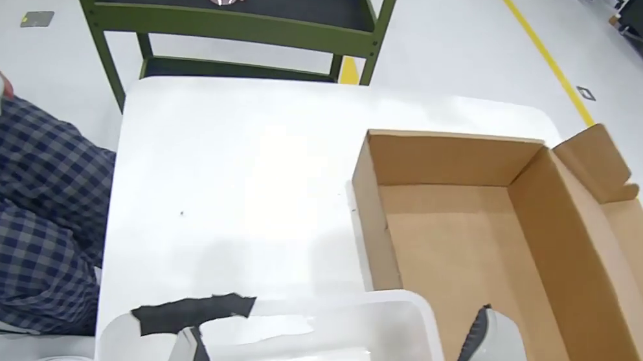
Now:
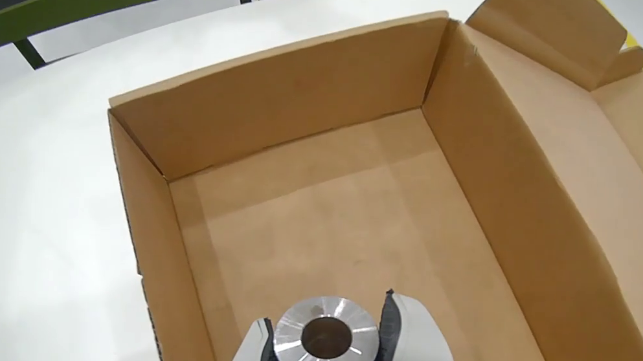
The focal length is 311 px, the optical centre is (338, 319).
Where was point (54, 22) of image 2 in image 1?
[204, 31]
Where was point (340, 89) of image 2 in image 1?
[474, 164]
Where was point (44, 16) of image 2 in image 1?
[198, 23]
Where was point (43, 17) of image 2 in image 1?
[196, 24]
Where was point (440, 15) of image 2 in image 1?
[540, 142]
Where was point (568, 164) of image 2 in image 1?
[595, 237]
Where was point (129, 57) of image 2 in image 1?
[328, 97]
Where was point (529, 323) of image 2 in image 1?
[557, 323]
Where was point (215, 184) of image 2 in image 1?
[384, 195]
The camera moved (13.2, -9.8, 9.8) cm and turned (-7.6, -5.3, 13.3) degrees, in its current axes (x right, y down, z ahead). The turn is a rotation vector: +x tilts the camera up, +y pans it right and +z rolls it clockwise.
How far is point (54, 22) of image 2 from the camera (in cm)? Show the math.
Match in image 1: (204, 31)
Lens distortion: too large to triangulate
Estimated depth: about 50.3 cm
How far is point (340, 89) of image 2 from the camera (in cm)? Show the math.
Match in image 1: (474, 164)
Lens distortion: too large to triangulate
Estimated depth: about 20.1 cm
